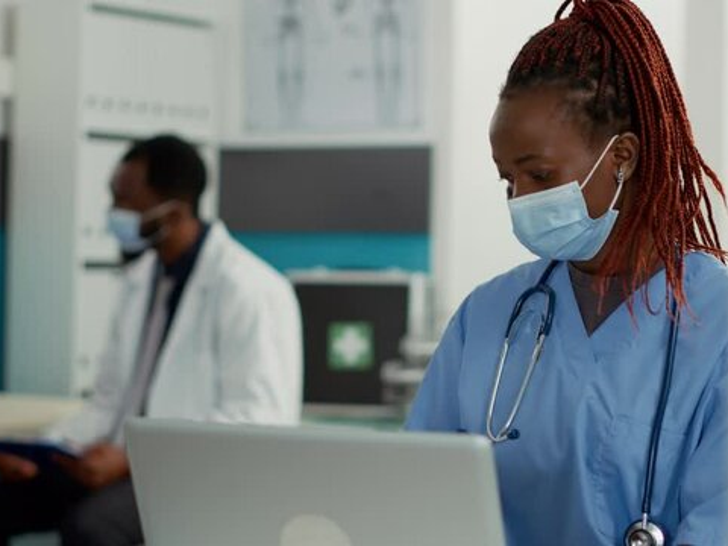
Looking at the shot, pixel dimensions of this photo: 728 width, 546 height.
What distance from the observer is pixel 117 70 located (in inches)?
146

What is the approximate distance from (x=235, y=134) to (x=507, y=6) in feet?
3.38

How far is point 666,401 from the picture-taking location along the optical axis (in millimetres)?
1330

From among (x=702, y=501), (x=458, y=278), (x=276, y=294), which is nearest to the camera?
(x=702, y=501)

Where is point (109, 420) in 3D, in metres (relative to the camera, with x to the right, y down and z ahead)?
(-0.52, 0.31, 2.91)

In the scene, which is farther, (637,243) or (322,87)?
(322,87)

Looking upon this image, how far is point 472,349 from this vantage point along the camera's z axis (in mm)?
1487

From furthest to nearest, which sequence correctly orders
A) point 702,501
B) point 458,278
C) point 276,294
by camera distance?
1. point 458,278
2. point 276,294
3. point 702,501

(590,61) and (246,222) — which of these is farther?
(246,222)

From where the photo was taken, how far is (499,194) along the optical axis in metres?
3.46

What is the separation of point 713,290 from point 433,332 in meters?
2.40

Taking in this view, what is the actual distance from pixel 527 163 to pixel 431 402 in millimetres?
300

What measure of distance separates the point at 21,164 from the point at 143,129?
0.35 m

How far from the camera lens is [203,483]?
106 centimetres

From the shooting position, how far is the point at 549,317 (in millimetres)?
1441

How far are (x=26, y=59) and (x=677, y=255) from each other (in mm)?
2716

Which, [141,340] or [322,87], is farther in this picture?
[322,87]

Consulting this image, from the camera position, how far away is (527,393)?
56.0 inches

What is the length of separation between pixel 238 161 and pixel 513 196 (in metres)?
2.75

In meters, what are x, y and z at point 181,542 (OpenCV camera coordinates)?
(-0.14, 0.21, 1.09)

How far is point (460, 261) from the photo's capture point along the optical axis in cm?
353

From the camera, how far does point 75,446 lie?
286 cm

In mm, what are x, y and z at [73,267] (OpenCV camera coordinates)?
(-756, -14, 3672)
